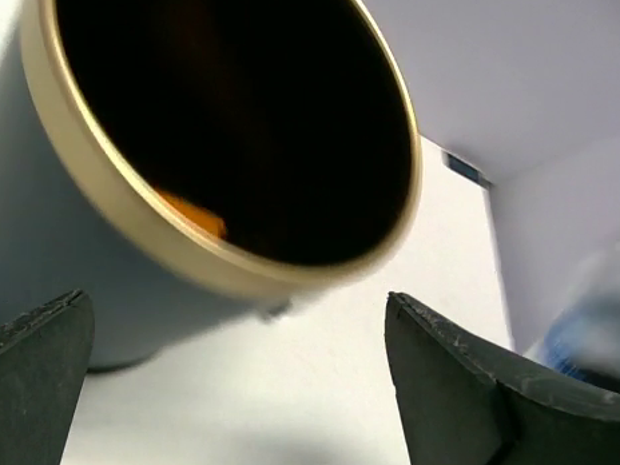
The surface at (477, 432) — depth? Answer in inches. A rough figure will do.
3 in.

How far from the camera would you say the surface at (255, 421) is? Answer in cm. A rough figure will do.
50 cm.

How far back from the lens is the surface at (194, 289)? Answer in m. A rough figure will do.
0.22 m.

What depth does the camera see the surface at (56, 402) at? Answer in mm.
117 mm.

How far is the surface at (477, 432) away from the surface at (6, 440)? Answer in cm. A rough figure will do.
9 cm.

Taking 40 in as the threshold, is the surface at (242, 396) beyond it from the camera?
No.

